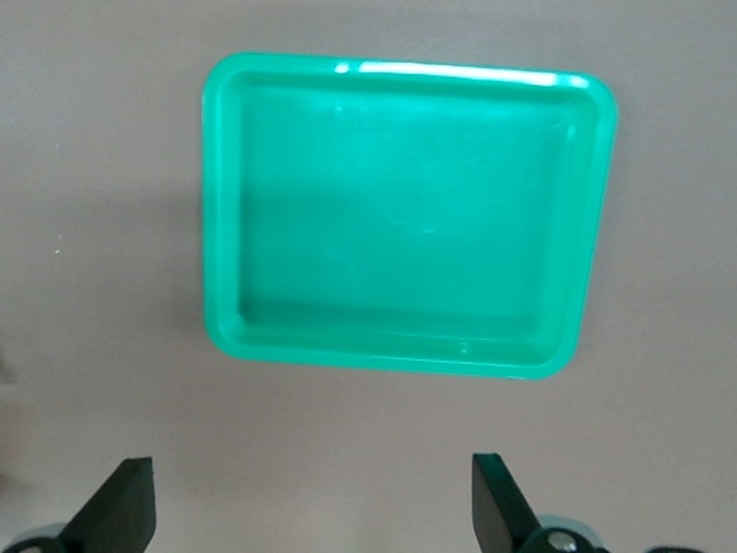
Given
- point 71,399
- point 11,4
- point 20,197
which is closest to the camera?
point 11,4

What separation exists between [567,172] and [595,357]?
178 mm

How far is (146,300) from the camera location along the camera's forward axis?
501mm

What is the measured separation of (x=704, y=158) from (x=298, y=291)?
0.370 meters

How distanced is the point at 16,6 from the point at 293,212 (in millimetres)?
285

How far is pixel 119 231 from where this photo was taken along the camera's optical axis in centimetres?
48.3

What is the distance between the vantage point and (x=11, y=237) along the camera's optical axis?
485 millimetres

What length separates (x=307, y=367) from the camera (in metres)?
0.519

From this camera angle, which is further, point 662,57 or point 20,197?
point 20,197

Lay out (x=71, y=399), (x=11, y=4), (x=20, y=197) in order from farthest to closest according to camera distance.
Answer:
(x=71, y=399) > (x=20, y=197) > (x=11, y=4)

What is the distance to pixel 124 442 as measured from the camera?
0.545 meters

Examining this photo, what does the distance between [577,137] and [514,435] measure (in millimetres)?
288

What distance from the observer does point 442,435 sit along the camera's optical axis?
539 millimetres

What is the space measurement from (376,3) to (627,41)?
0.205m

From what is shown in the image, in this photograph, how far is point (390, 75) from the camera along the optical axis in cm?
42.7

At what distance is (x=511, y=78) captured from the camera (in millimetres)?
427

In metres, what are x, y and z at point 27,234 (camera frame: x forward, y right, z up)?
(0.484, -0.317, 0.039)

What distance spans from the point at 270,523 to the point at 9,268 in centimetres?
36.7

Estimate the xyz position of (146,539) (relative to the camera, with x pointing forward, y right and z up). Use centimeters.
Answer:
(14.1, -5.9, -7.0)

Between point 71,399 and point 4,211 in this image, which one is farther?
point 71,399

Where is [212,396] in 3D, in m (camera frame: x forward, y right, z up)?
(0.529, -0.155, -0.119)

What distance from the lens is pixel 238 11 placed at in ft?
1.417

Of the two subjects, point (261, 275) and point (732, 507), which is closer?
point (261, 275)
